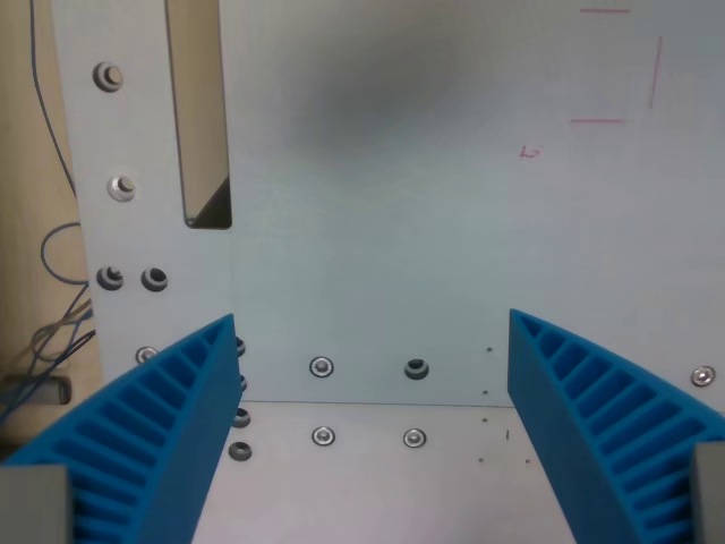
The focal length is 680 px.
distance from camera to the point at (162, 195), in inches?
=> around 17.1 inches
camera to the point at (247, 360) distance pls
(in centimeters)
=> around 47.7 centimeters
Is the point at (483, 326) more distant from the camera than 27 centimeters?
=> yes
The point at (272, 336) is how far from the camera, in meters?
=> around 0.471 meters
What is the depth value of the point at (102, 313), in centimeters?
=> around 46.3 centimeters
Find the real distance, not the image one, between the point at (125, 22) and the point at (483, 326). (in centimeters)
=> around 29.4 centimeters
